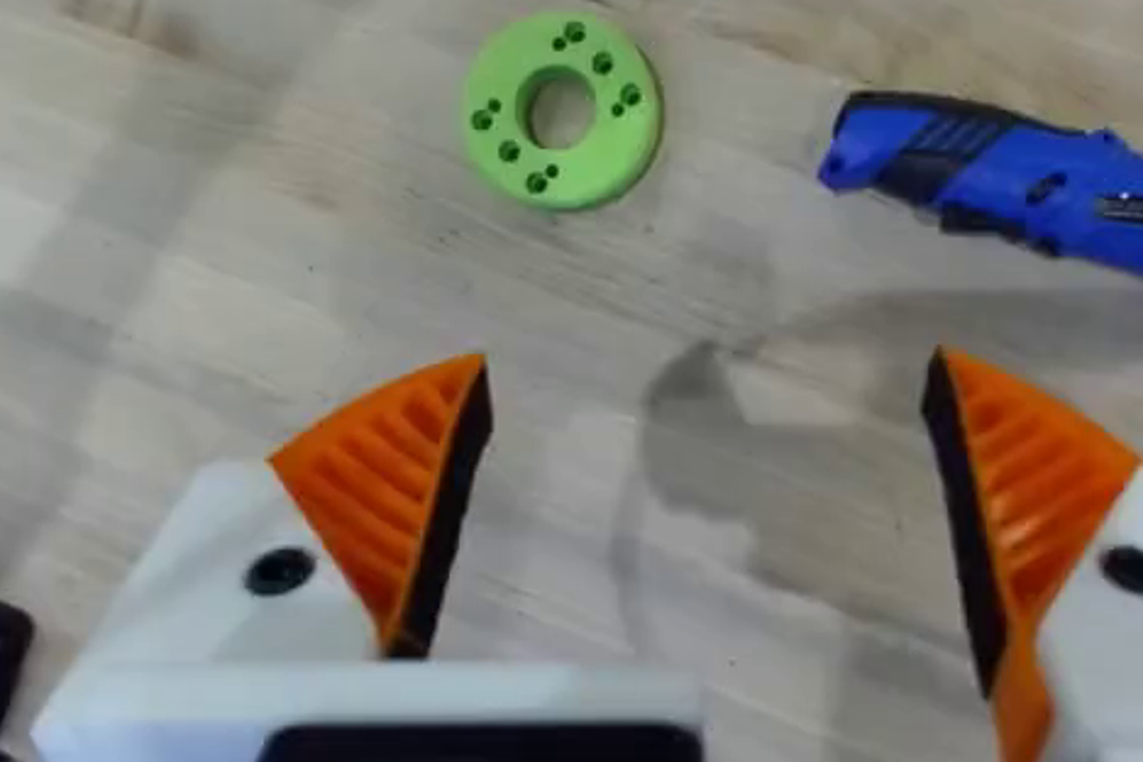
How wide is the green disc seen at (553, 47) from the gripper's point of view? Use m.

Maybe 0.090m.

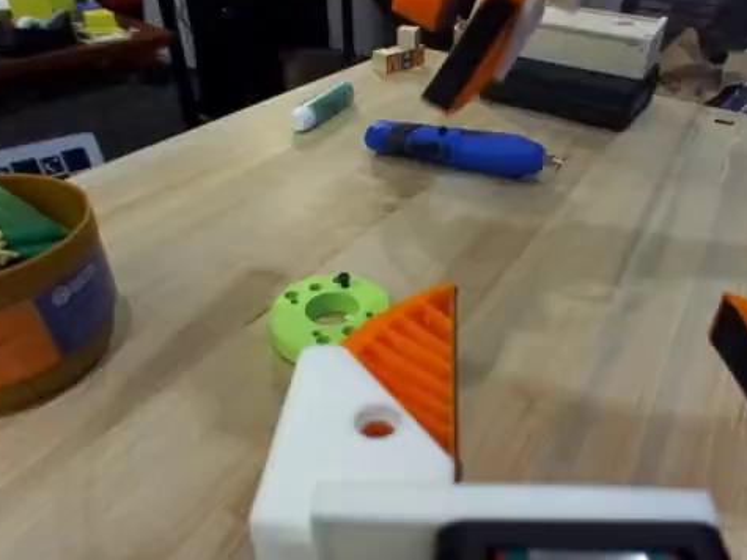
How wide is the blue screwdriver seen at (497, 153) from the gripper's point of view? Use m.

Maybe 0.042m.

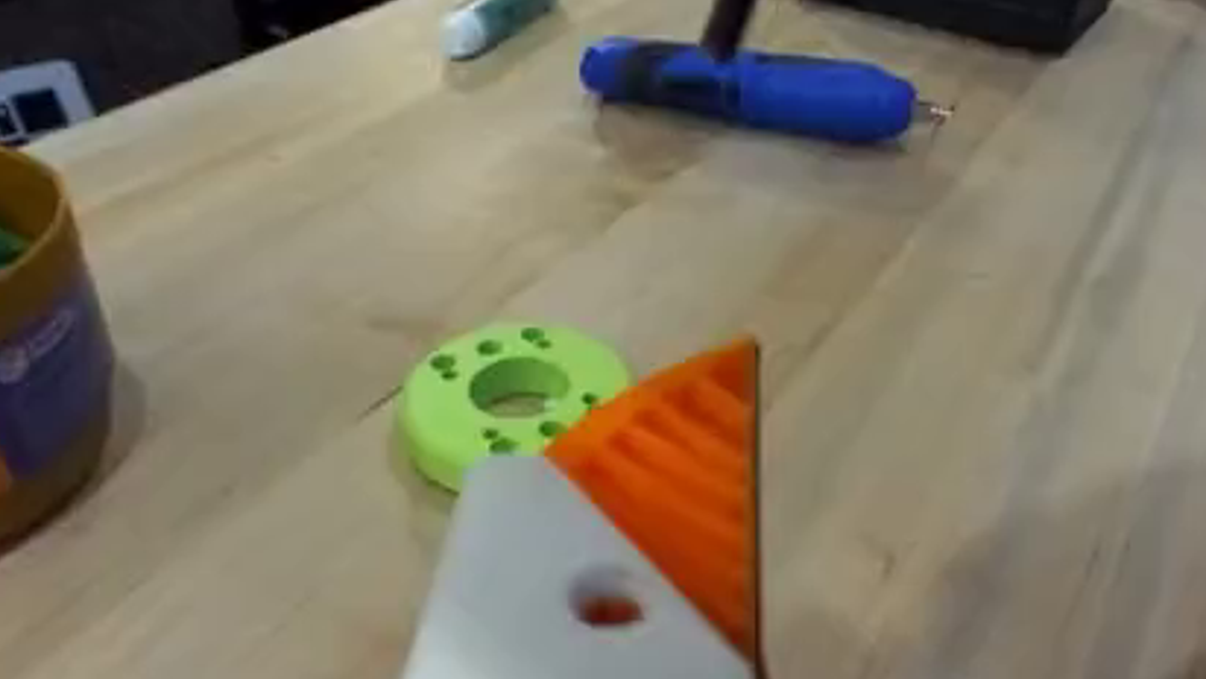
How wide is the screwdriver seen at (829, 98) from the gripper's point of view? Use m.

Maybe 0.043m.

